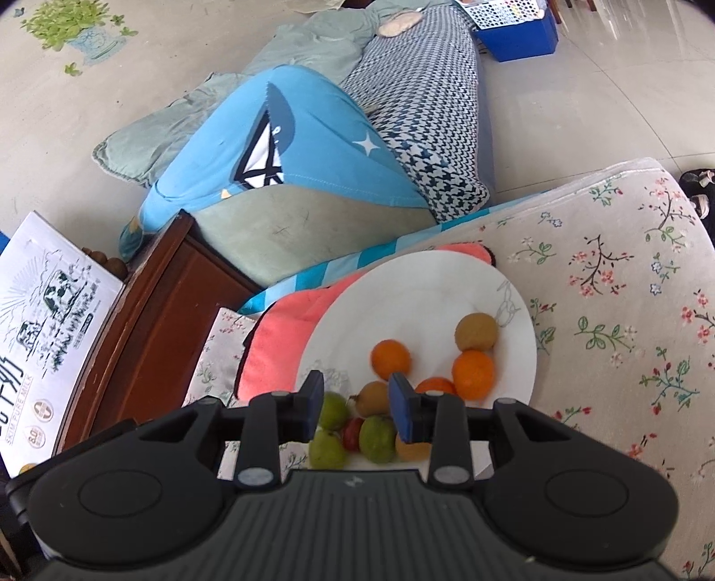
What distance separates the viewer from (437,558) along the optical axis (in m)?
0.04

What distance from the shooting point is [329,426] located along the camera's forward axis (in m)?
0.24

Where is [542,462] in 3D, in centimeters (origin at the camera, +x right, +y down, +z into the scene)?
(3.9, 3.4, 5.5)

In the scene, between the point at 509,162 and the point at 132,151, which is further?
the point at 509,162

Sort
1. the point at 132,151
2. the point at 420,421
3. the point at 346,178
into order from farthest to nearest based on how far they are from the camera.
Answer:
the point at 132,151 → the point at 346,178 → the point at 420,421

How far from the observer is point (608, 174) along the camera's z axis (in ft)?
0.72

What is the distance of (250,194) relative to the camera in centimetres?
37.8

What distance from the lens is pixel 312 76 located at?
26.6 cm

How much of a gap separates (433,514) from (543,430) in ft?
0.14

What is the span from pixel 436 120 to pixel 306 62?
0.71 m

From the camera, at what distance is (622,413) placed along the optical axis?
5.46 inches

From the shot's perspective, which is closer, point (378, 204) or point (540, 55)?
point (378, 204)

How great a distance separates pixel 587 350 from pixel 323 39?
1.41m

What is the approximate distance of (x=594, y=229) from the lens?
0.21 meters

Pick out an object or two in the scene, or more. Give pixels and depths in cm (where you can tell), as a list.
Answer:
- blue-striped sheet (358, 264)
- cream floral-print cloth (626, 277): 17.7 cm

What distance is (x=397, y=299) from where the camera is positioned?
0.951 feet

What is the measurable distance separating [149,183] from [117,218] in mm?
170

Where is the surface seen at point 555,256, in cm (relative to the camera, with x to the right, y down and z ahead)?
(16.1, -3.5, 22.8)
